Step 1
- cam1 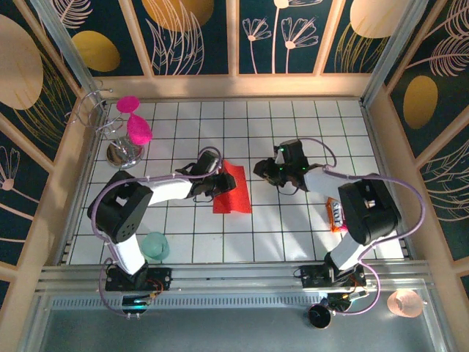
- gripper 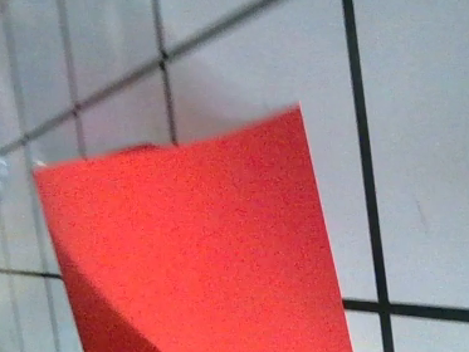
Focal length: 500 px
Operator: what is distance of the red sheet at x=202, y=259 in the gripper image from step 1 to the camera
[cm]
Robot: 16.3 cm
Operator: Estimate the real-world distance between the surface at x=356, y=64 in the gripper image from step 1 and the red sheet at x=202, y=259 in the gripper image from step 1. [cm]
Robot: 7.7 cm
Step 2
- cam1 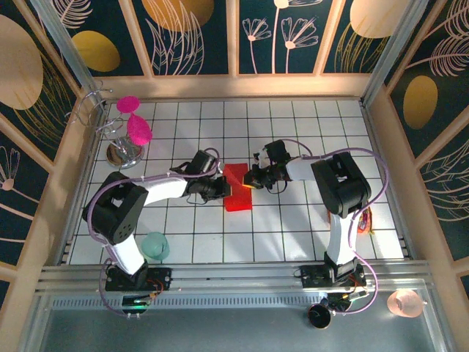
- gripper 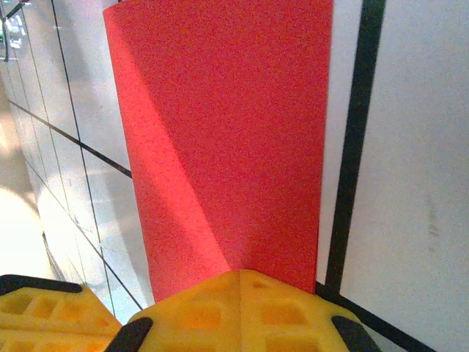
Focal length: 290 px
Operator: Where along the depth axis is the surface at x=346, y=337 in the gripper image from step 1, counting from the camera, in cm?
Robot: 15.1 cm
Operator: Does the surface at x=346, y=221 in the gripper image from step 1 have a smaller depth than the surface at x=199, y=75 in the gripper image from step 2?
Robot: no
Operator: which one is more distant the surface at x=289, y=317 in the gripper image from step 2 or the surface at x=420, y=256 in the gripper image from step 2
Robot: the surface at x=289, y=317 in the gripper image from step 2
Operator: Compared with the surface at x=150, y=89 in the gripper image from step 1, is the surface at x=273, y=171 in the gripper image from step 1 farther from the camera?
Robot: no
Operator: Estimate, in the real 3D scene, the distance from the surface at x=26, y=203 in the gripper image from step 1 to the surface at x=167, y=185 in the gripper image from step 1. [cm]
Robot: 26.1 cm
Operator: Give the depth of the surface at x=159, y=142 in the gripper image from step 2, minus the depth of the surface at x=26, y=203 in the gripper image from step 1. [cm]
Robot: -29.6 cm
